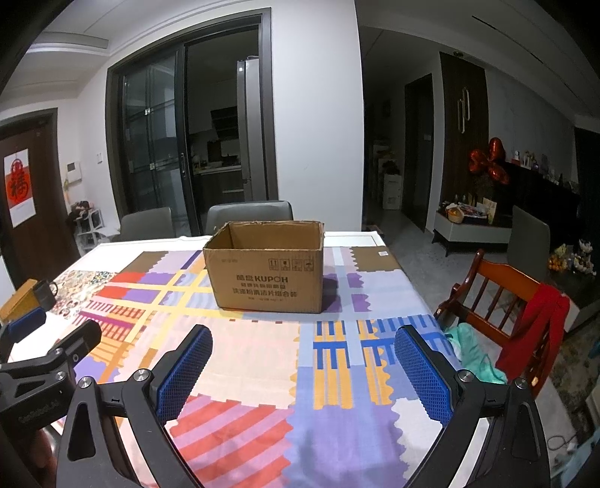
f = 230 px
Q1. How much farther from the viewer is the spot at x=223, y=147 than the spot at x=266, y=419?
(a) 57.2 in
(b) 84.2 in
(c) 182.3 in
(d) 123.9 in
A1. (d)

Q2. how far behind the spot at x=320, y=430, depth-wise, is the spot at x=224, y=164?
(a) 127.0 in
(b) 40.1 in
(c) 71.4 in
(d) 226.0 in
A2. (a)

Q3. Distance of the spot at x=327, y=430 from the lens?
(a) 2.7 in
(b) 6.4 in
(c) 9.8 in
(d) 4.1 in
A3. (c)

Q4. please estimate depth for the spot at x=409, y=434
(a) 6.1 in
(b) 4.3 in
(c) 12.7 in
(d) 8.8 in
A4. (d)

Q5. is the camera less than 40 in away from the spot at x=449, y=332
(a) No
(b) Yes
A5. (b)

